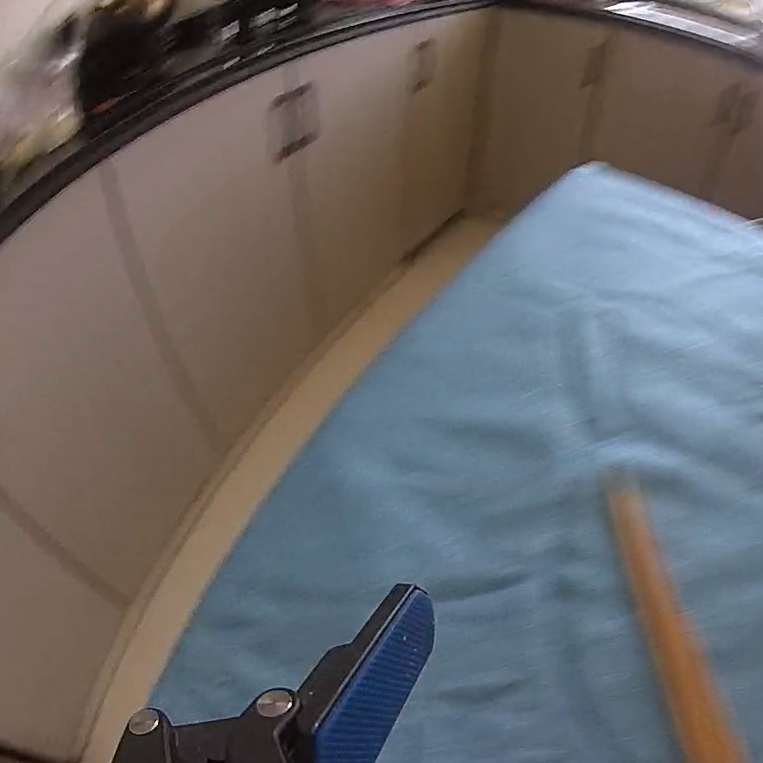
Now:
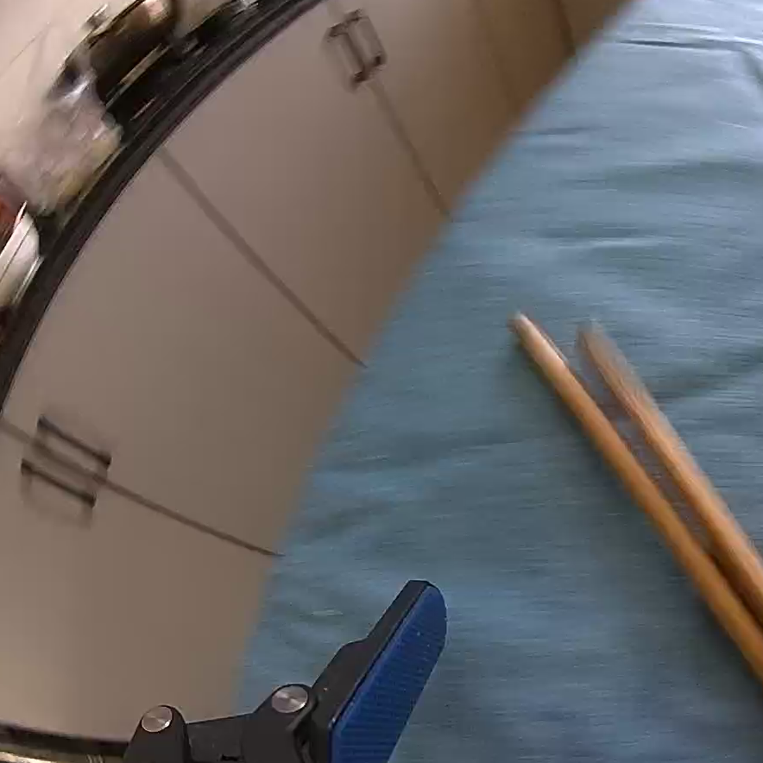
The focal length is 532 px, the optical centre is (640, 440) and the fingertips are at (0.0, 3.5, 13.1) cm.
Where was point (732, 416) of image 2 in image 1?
[474, 616]
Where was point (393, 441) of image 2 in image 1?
[271, 581]
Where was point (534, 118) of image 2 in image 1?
[404, 339]
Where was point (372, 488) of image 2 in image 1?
[257, 607]
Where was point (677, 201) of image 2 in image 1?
[474, 455]
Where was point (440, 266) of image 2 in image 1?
[311, 462]
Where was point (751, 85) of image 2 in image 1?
[558, 353]
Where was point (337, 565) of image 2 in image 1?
[233, 652]
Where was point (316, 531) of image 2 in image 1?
[218, 624]
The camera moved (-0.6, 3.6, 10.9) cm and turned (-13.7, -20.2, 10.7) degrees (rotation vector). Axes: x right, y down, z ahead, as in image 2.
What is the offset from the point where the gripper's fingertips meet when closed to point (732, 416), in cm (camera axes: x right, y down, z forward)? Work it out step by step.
Match in image 1: (474, 616)
Lens distortion: too large to triangulate
Estimated depth ~ 14.9 cm
Right of the camera = (x - centre x) * depth / focal length = (732 - 640) * 14.9 / 532 = 2.6 cm
Down from the camera = (y - centre y) * depth / focal length = (416 - 440) * 14.9 / 532 = -0.7 cm
From the fingertips = (right, down, depth) - fingertips = (2.6, -0.7, 14.9) - (0.0, 3.5, 13.1) = (2.6, -4.2, 1.8) cm
Is that point where the fingertips would close? no
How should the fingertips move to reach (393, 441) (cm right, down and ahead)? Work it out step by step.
Match in image 1: (271, 581)
Lens distortion: too large to triangulate
Estimated depth ~ 15.8 cm
Right of the camera ~ -7.9 cm
Down from the camera ~ 0.0 cm
From the fingertips = (right, down, depth) - fingertips = (-7.9, 0.0, 15.8) - (0.0, 3.5, 13.1) = (-7.9, -3.5, 2.7) cm
Is that point where the fingertips would close? no
